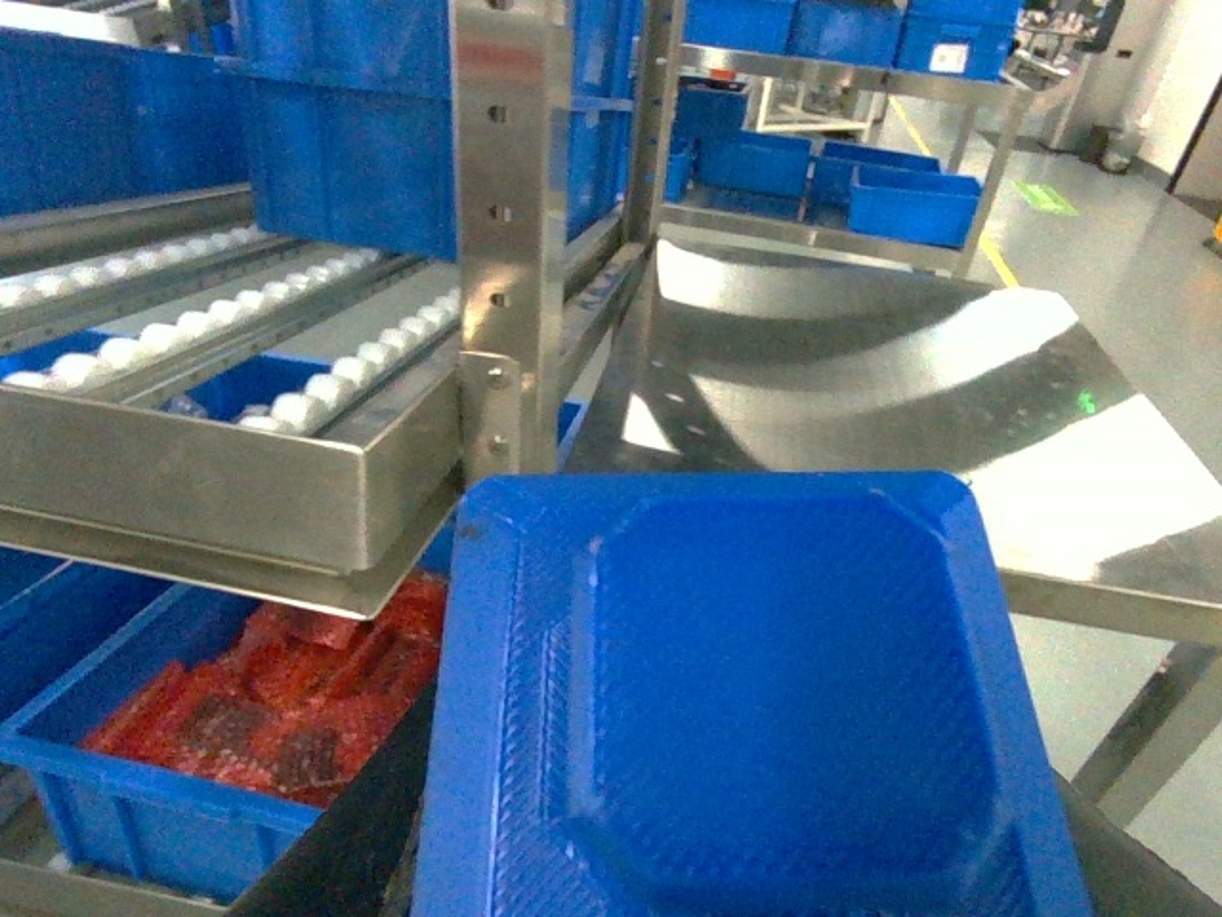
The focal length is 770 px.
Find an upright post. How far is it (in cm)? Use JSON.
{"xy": [506, 230], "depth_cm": 41.5}
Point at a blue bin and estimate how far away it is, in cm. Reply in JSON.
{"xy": [134, 812], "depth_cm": 65.0}
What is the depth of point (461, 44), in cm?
36.4
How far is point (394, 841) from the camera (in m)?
0.068
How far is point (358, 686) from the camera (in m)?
0.861
